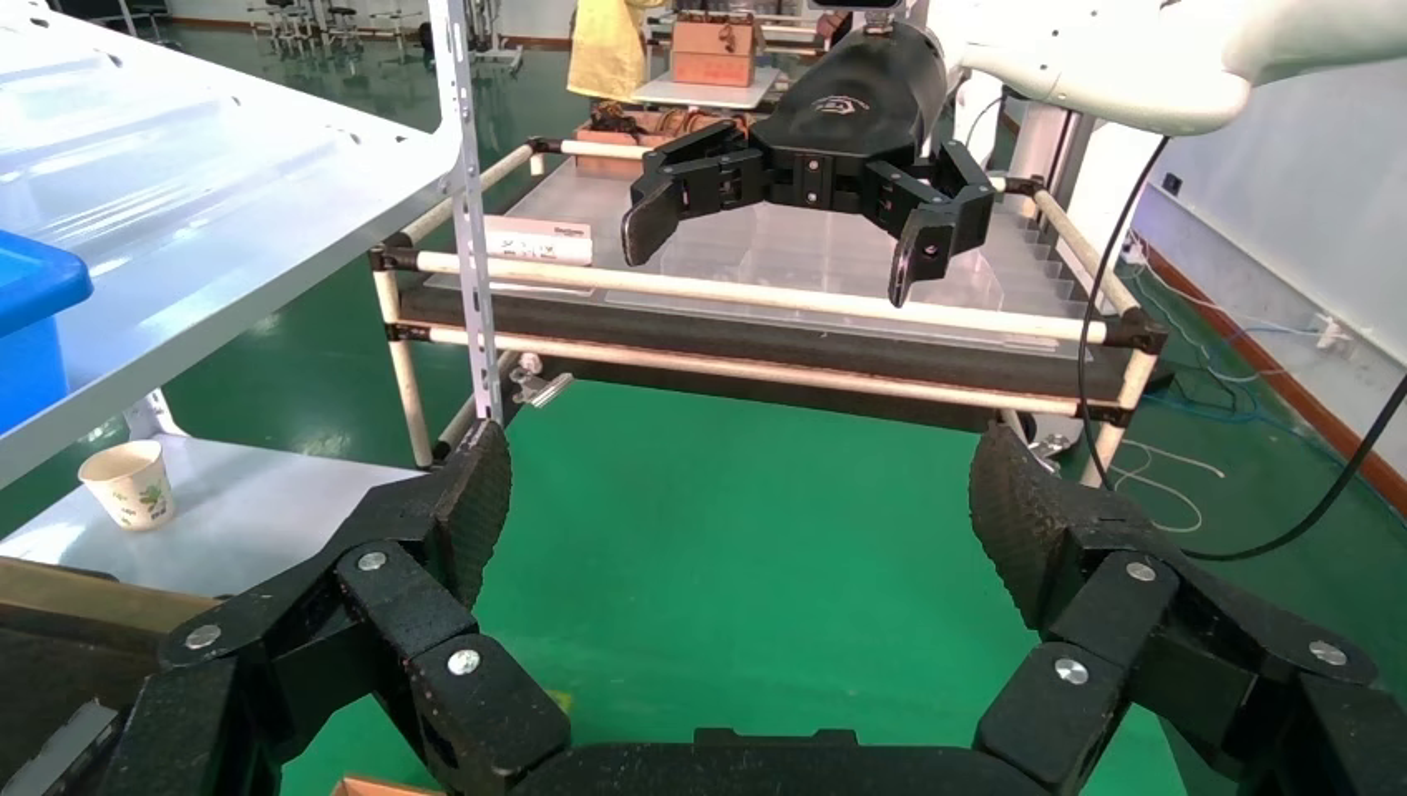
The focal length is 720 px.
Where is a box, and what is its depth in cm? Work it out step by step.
Location: (45, 282)
Edge pixels: (46, 246), (46, 408)
Span in pixels = 408 - 246 = 162 px
True span: about 6.6 cm
Distance from the camera = focal length * true span / span in pixels = 720 * 6.6 / 162 = 29.3 cm
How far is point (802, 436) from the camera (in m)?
0.763
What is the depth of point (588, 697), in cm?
49.4
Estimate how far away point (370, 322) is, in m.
2.473
